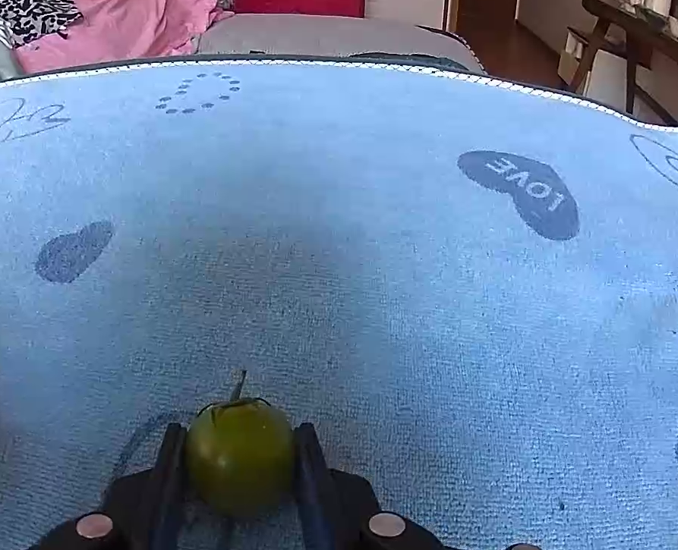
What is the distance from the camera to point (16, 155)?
0.729 ft

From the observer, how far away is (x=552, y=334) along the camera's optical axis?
0.163 metres

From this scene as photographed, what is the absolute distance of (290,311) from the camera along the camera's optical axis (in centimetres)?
16.1

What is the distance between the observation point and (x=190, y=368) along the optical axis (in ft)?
0.461

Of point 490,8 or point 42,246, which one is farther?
point 490,8

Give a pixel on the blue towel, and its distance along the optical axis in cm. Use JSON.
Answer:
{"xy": [394, 296], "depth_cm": 17.0}

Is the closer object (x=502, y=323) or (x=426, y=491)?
(x=426, y=491)

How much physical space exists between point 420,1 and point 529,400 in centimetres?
331.3

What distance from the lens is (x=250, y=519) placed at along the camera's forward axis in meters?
0.110

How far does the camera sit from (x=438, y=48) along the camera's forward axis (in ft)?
5.423

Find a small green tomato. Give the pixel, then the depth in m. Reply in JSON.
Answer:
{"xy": [240, 457], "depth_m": 0.100}

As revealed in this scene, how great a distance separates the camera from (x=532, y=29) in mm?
4010

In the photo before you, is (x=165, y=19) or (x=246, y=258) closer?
(x=246, y=258)

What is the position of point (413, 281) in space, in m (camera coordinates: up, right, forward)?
(-0.002, 0.028, 0.176)

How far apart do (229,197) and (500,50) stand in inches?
152.47

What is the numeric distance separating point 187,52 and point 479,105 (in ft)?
4.529

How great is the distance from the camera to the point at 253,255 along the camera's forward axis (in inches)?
7.03

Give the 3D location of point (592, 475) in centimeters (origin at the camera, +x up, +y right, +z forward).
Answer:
(-6.0, 8.6, 12.5)

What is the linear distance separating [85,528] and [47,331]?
4.06 inches
